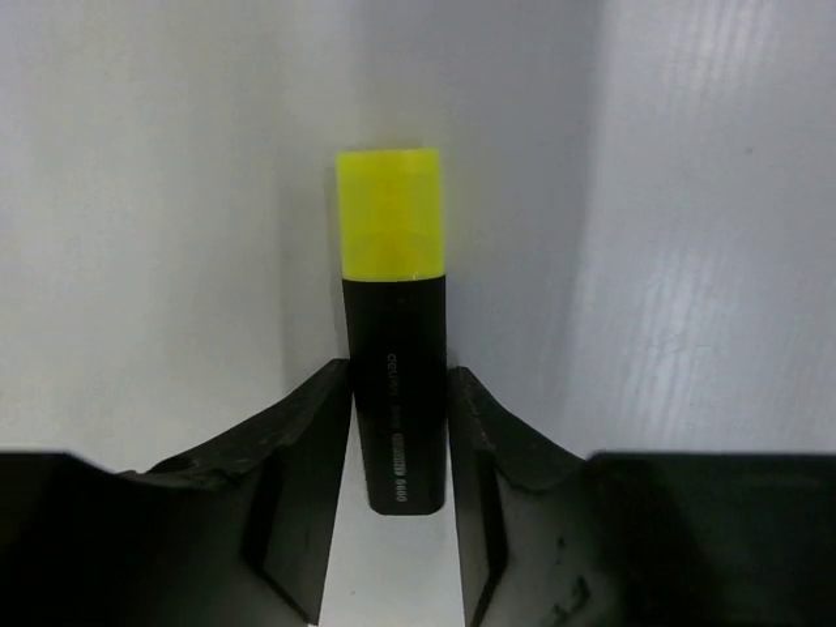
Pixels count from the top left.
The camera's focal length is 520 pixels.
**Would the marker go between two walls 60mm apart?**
yes

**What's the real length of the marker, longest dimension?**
Roughly 103mm.

